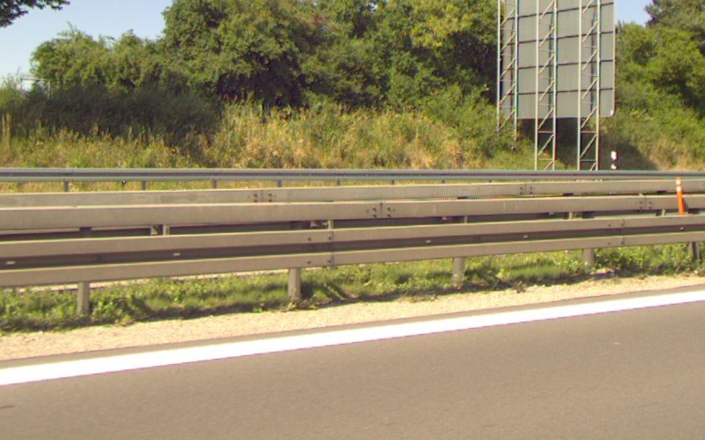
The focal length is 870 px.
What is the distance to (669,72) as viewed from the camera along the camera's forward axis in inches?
1858

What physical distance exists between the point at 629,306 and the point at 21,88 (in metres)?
25.9

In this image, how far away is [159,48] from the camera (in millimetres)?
29980

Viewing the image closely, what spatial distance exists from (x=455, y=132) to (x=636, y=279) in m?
23.9

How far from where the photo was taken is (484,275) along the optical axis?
925cm

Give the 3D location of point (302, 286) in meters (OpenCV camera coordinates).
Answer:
(-0.47, 0.58, 8.04)

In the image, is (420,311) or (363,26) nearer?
(420,311)

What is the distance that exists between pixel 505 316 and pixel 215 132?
19.4 meters

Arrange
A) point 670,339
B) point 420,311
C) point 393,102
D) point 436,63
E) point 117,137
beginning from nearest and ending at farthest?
point 670,339
point 420,311
point 117,137
point 393,102
point 436,63

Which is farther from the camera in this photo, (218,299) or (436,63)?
(436,63)

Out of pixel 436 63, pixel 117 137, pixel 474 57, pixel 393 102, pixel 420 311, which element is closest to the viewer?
pixel 420 311

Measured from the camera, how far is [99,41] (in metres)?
31.6

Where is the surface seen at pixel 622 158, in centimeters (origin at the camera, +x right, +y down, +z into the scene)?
(1122, -256, 3846)

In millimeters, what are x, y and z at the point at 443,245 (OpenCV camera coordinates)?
(846, 218, 8562)

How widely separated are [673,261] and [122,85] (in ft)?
61.3

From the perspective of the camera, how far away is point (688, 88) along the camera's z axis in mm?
47323

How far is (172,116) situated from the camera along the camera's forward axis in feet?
83.6

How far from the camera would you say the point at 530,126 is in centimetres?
3409

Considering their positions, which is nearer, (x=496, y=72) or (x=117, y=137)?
(x=117, y=137)

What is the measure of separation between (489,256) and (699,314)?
2.84 meters

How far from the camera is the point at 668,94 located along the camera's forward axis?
4612 cm

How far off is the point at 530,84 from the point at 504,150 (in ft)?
8.89

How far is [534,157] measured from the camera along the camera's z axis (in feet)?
116
